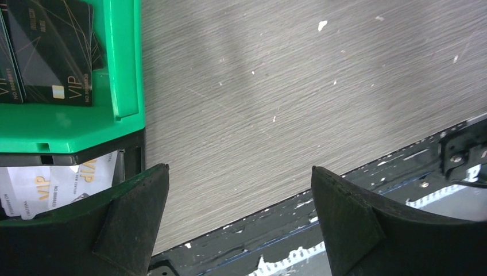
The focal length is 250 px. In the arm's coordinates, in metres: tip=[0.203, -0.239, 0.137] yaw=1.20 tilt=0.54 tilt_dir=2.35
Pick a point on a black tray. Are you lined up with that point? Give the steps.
Black tray: at (131, 158)
Spot straight below the gripper: (212, 113)
Error right in the image ≈ -0.079 m
Error up in the image ≈ -0.024 m
Image right, in the arm's axes = (cos(yaw), sin(yaw)) = (cos(1.20), sin(1.20)) = (0.362, 0.932)
Image up, in the arm's axes = (-sin(yaw), cos(yaw)) = (-0.932, 0.362)
Move = error right × image right + error up × image up = -0.079 × (0.362, 0.932) + (-0.024) × (-0.932, 0.362) = (-0.006, -0.082) m
Goal = tip + move = (0.203, -0.239) + (-0.006, -0.082) = (0.197, -0.321) m
Length of the move = √((-0.006)² + (-0.082)²) = 0.082 m
Lined up (within 0.02 m)? 0.082 ≥ 0.02, so no
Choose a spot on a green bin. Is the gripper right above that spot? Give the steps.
Green bin: at (123, 57)
Spot straight below the gripper: (212, 113)
Error right in the image ≈ -0.070 m
Error up in the image ≈ 0.061 m
Image right, in the arm's axes = (cos(yaw), sin(yaw)) = (cos(1.20), sin(1.20)) = (0.362, 0.932)
Image up, in the arm's axes = (-sin(yaw), cos(yaw)) = (-0.932, 0.362)
Move = error right × image right + error up × image up = -0.070 × (0.362, 0.932) + 0.061 × (-0.932, 0.362) = (-0.082, -0.043) m
Goal = tip + move = (0.203, -0.239) + (-0.082, -0.043) = (0.121, -0.282) m
Length of the move = √((-0.082)² + (-0.043)²) = 0.093 m
Lined up (within 0.02 m)? 0.093 ≥ 0.02, so no
